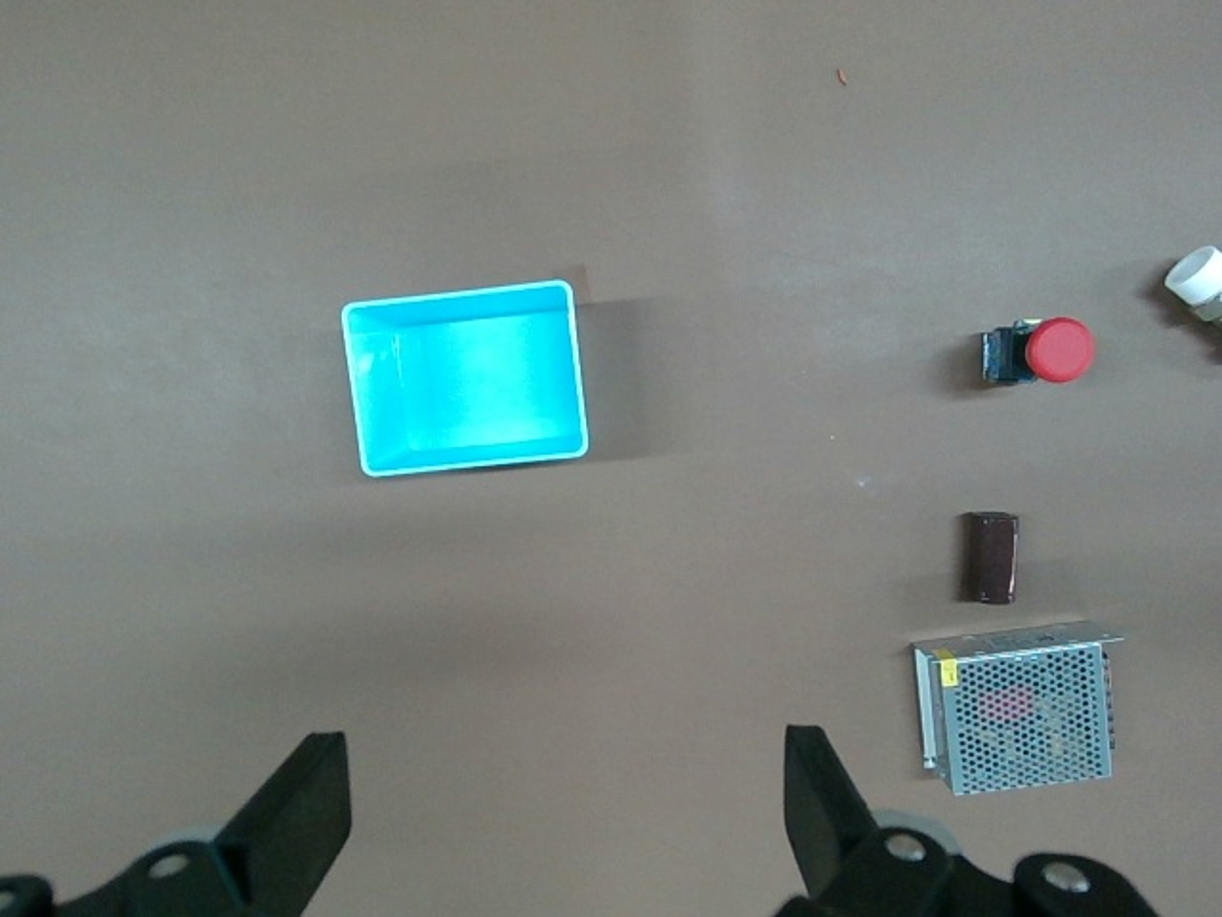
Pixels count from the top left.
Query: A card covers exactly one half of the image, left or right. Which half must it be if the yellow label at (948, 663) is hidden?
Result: right
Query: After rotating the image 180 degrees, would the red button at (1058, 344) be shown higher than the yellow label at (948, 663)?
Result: no
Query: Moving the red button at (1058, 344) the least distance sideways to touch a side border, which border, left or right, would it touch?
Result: right
